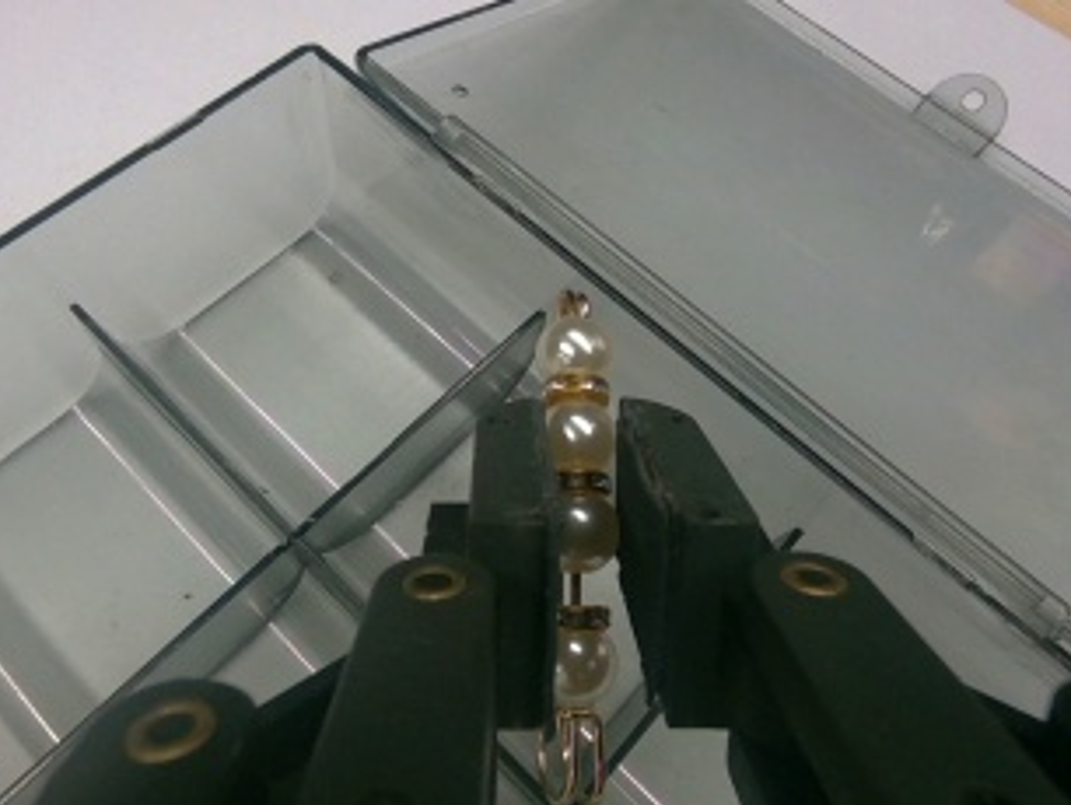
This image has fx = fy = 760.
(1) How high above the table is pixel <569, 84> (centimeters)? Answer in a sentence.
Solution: Relative to the table, the height of pixel <569, 84> is 0.0cm.
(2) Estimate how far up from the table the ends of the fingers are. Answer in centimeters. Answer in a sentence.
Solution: To bring its tips level with the table, the hand must descend 3.9cm.
